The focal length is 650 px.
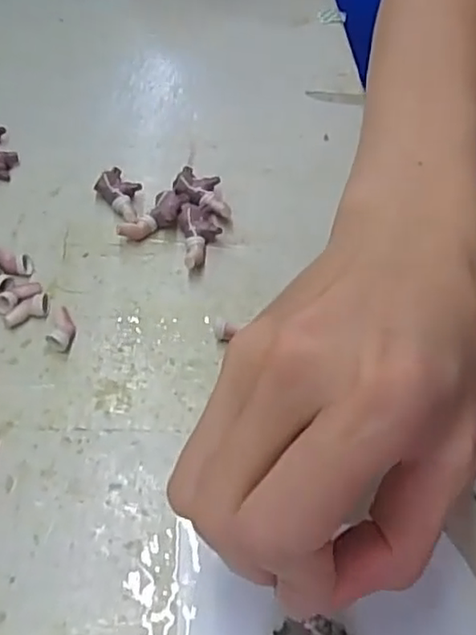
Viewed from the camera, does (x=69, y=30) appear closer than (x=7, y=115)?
No

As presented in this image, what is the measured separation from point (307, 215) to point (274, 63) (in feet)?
0.496

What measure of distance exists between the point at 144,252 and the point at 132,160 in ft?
0.216

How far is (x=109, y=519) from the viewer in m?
0.232

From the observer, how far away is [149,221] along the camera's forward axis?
306mm

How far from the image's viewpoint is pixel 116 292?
289 mm

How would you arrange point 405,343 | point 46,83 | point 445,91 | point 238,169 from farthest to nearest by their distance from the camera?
1. point 46,83
2. point 238,169
3. point 445,91
4. point 405,343

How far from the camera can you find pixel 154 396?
0.260 metres

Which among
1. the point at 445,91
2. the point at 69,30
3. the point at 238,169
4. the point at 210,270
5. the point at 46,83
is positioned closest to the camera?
the point at 445,91

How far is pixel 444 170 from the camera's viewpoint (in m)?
0.228

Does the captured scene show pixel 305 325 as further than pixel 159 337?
No

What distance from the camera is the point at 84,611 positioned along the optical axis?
215 millimetres

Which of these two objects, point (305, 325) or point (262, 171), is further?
point (262, 171)

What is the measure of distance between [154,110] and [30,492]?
0.227 metres

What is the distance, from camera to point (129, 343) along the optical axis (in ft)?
0.897

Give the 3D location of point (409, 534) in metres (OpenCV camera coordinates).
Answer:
(0.045, 0.056, 0.187)

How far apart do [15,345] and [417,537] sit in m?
0.171

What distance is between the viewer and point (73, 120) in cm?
36.1

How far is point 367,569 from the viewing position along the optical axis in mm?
185

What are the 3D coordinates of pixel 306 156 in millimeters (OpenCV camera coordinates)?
(37, -89, 349)

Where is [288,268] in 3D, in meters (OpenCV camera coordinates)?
(0.023, -0.024, 0.299)

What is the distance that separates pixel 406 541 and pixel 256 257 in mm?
153

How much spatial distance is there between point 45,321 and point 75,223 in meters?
0.060
